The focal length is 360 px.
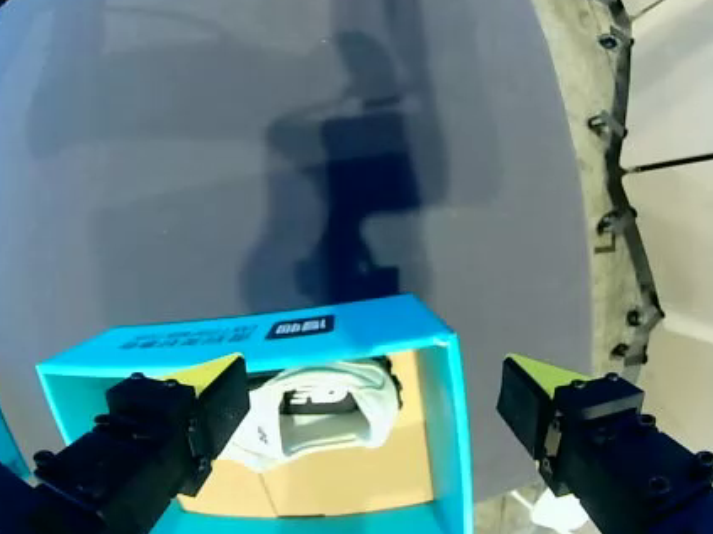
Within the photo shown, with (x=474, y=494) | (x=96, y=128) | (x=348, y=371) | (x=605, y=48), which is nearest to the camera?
(x=348, y=371)

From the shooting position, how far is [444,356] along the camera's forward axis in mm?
245

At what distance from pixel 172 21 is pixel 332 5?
206 millimetres

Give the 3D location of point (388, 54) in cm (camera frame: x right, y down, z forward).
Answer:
(3.3, -23.2, 34.0)

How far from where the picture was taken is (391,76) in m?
0.344

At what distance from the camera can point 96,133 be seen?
1.095ft

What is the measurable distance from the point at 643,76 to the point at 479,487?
1.502 meters

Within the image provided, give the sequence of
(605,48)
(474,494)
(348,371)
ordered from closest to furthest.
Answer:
(348,371) → (474,494) → (605,48)

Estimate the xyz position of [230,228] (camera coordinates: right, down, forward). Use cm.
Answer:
(-13.2, -3.8, 35.5)

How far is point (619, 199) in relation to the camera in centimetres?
115.7

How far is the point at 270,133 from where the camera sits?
346 millimetres

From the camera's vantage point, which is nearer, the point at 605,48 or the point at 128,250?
the point at 128,250

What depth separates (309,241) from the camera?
360 mm

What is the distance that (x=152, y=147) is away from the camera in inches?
13.41

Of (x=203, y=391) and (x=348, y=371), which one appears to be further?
(x=348, y=371)

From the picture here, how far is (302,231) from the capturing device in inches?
14.12

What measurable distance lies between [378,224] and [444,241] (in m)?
0.072

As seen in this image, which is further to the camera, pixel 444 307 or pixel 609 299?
pixel 609 299

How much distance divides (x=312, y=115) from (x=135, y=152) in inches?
8.41

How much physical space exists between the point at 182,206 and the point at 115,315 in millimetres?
165

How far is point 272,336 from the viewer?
0.285 meters

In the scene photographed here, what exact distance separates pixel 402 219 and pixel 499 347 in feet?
0.617

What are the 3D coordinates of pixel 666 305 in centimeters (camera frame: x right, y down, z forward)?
(126.7, 20.9, 105.5)
